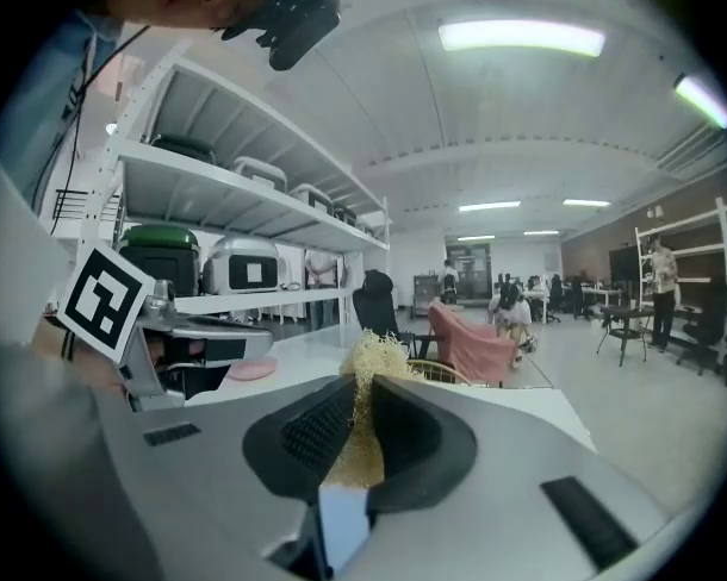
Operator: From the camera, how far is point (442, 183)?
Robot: 287.1 cm
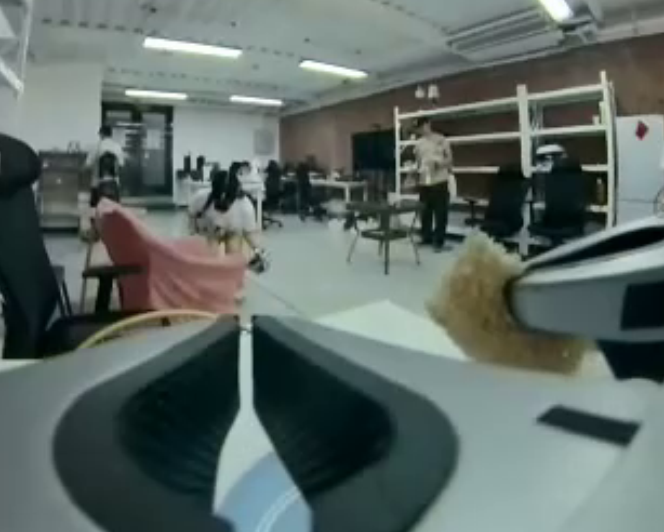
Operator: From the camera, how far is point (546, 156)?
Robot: 361.8 cm
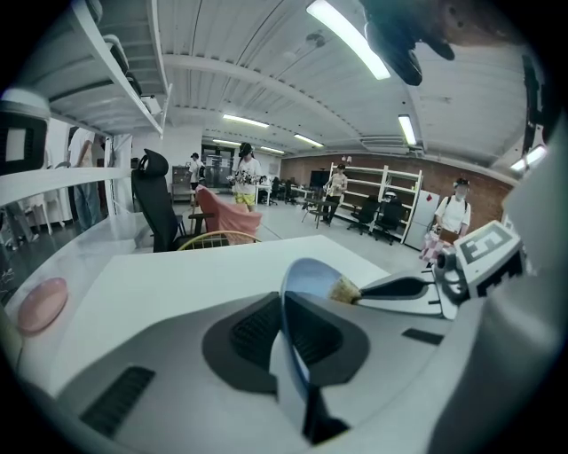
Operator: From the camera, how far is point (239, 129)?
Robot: 413.3 cm
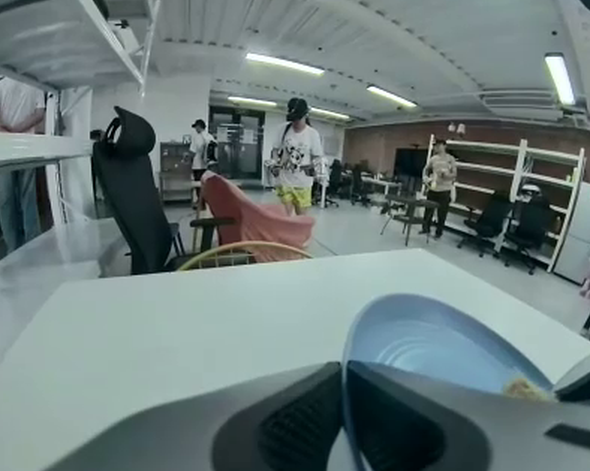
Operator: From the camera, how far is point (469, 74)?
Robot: 258.4 cm
